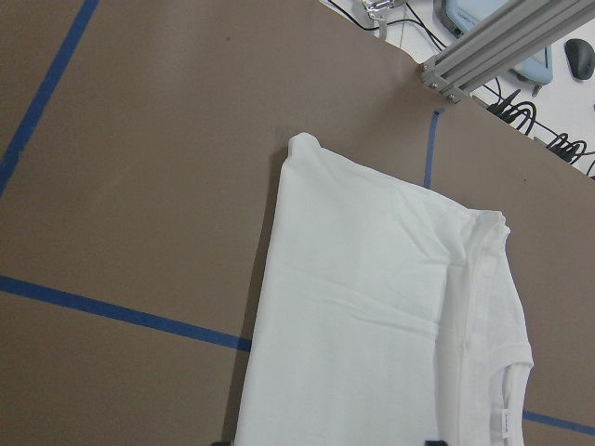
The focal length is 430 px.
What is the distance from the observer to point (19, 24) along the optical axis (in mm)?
339

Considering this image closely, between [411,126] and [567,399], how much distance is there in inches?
16.07

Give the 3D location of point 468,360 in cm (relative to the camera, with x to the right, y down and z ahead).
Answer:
(19.0, 15.2, 48.4)

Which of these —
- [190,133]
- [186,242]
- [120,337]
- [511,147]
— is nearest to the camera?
[120,337]

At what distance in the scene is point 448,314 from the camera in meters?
0.489

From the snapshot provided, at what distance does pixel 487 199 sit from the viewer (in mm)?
577

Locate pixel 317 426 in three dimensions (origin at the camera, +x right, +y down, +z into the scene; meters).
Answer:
(0.017, 0.175, 0.378)

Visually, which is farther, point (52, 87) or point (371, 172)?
point (371, 172)

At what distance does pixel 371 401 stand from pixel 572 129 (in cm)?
84.8

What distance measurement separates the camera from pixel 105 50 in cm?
36.8

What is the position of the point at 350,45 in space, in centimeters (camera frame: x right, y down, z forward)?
(6.2, -21.5, 51.7)

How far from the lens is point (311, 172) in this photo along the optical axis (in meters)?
0.442

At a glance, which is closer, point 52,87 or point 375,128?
point 52,87

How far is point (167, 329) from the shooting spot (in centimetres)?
33.8

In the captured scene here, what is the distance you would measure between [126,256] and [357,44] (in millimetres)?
371

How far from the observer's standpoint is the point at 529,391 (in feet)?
1.727

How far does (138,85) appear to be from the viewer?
14.77 inches

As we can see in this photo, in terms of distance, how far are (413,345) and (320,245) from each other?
0.481ft

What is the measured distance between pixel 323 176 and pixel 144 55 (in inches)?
7.93

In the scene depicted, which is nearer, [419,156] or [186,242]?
[186,242]

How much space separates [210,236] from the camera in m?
0.374

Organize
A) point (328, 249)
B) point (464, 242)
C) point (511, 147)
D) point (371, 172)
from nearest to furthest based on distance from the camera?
point (328, 249) < point (371, 172) < point (464, 242) < point (511, 147)

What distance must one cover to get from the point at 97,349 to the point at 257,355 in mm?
126
